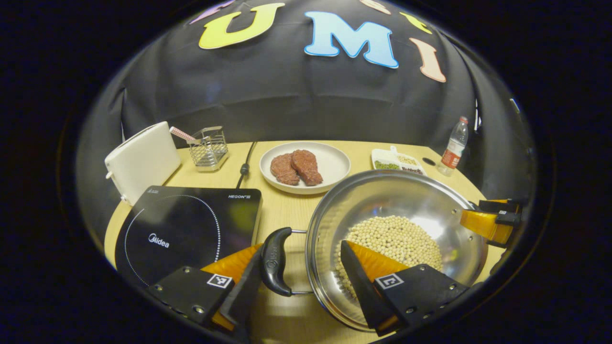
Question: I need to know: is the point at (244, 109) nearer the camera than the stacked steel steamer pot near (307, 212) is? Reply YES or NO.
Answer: Can't see any stacked steel steamer pot

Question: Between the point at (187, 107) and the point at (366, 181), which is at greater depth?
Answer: The point at (187, 107)

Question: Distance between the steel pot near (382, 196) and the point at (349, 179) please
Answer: Approximately 82 millimetres

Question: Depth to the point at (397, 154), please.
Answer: Approximately 432 millimetres

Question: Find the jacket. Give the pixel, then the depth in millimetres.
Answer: No jacket in view

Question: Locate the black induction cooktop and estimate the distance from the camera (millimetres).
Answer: (186, 225), 147 millimetres

